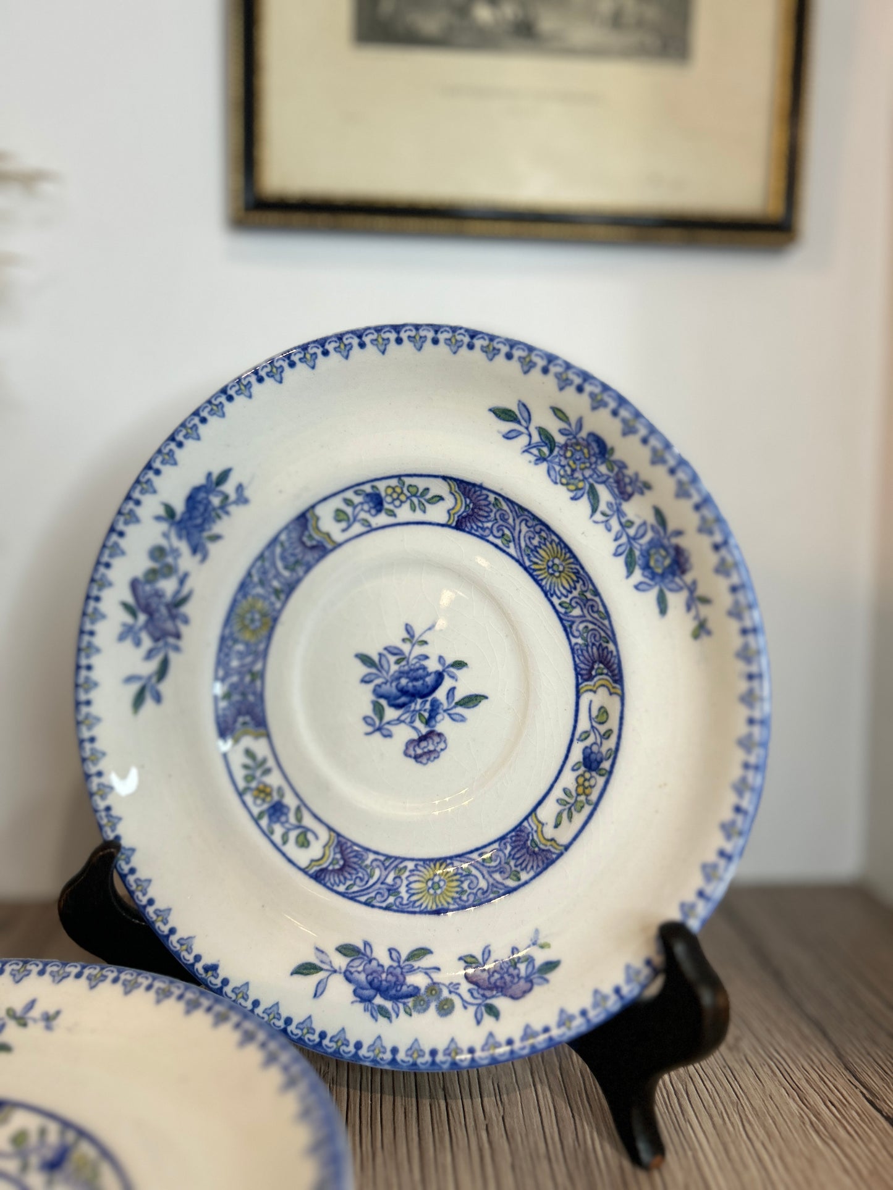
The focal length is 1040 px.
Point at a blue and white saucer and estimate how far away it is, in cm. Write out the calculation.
Location: (422, 694)
Edge pixels: (374, 331), (469, 1063)
Span in pixels = √((469 - 374)² + (1063 - 331)²) = 738 px
Physical span ≈ 14.3 cm
Depth = focal length · physical span / span in pixels = 1040 · 14.3 / 738 = 20.2 cm
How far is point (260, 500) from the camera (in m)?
0.205
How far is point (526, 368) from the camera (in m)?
0.192
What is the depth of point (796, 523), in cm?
26.7
